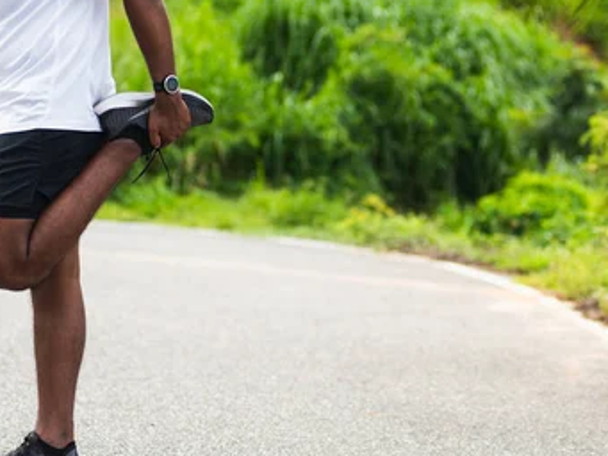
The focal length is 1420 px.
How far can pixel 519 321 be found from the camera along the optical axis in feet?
30.5

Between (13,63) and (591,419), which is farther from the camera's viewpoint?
(591,419)

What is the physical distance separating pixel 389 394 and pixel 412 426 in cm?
72

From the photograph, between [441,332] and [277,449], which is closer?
[277,449]

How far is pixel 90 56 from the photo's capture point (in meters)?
4.23

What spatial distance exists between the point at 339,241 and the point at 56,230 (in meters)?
11.1

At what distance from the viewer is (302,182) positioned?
19150 mm

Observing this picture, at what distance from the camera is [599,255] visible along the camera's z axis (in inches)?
456

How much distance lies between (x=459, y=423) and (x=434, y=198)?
14385 mm

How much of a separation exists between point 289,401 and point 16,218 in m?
2.35

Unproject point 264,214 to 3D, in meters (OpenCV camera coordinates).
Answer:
(-0.47, -0.16, 17.15)

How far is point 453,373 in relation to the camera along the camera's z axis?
7179mm

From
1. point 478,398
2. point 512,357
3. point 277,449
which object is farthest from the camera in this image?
point 512,357

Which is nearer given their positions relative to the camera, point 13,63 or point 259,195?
point 13,63

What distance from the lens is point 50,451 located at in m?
4.38

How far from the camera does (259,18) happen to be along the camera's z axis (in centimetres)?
2219

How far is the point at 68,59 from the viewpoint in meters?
4.15

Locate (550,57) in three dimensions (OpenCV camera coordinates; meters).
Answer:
(4.37, -3.02, 25.19)

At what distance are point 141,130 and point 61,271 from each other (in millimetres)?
510

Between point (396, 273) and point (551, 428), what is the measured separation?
6257mm

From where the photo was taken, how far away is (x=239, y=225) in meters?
16.1

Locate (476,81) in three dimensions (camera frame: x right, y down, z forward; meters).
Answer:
(2.63, -2.24, 21.59)

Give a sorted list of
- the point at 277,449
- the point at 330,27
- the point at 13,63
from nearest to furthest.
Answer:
the point at 13,63 < the point at 277,449 < the point at 330,27
